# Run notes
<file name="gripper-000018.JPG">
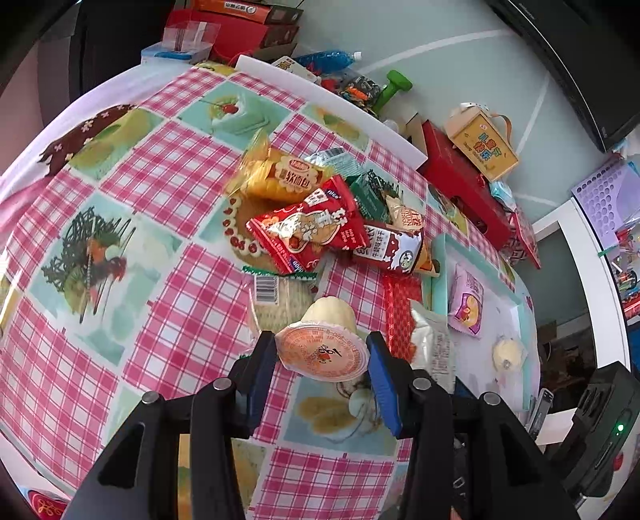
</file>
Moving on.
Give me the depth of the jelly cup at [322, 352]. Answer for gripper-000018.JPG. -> 115 millimetres
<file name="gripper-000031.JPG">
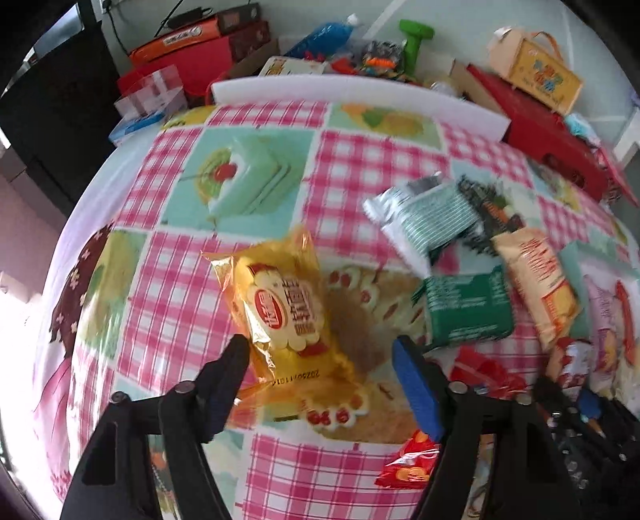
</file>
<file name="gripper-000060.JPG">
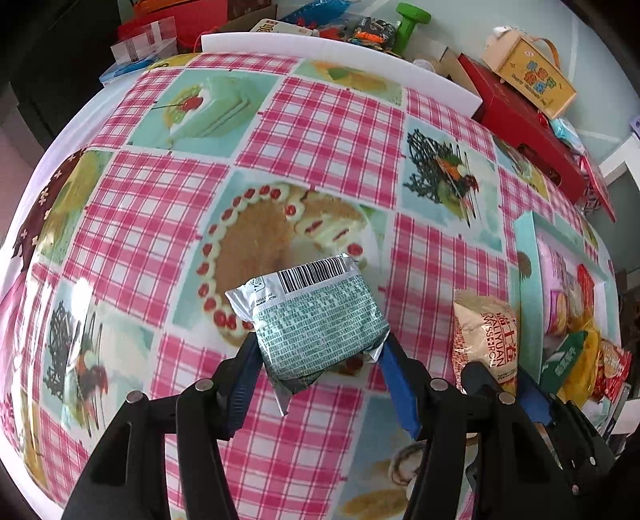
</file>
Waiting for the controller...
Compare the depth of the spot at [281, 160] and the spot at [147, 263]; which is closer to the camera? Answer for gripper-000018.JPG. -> the spot at [147, 263]
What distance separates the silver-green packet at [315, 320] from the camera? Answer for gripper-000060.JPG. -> 107 millimetres
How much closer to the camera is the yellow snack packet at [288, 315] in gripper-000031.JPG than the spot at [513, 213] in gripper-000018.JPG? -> 438 millimetres
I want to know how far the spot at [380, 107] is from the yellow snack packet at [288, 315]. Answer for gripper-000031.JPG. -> 247 millimetres
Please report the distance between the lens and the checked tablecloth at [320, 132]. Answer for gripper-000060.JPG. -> 180 millimetres
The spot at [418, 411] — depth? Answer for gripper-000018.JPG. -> 67 millimetres
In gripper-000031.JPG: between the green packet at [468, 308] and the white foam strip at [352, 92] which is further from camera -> the white foam strip
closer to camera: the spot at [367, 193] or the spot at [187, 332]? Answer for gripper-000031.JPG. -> the spot at [187, 332]
